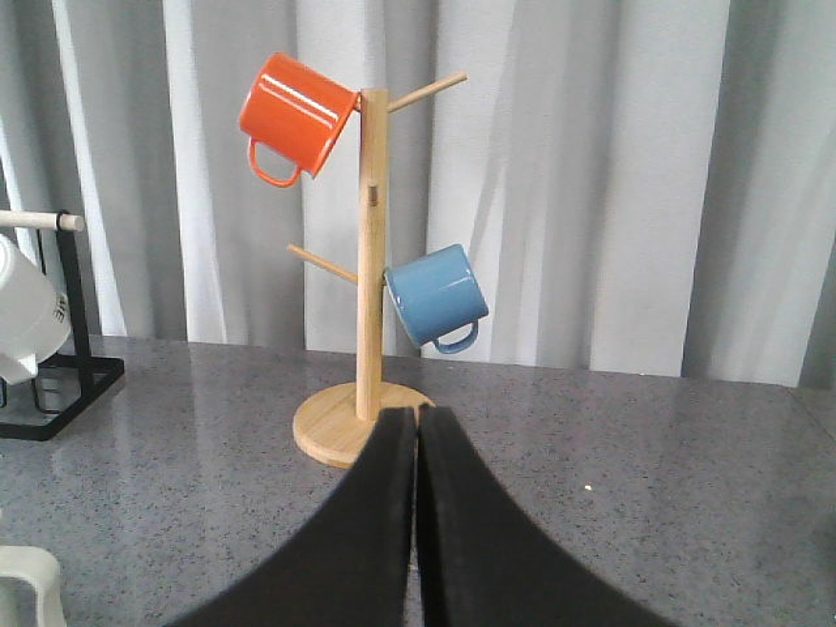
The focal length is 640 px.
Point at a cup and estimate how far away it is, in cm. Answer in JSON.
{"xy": [434, 290], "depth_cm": 49.8}
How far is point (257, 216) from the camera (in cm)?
69.4
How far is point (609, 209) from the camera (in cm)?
62.7
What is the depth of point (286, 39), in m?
0.639
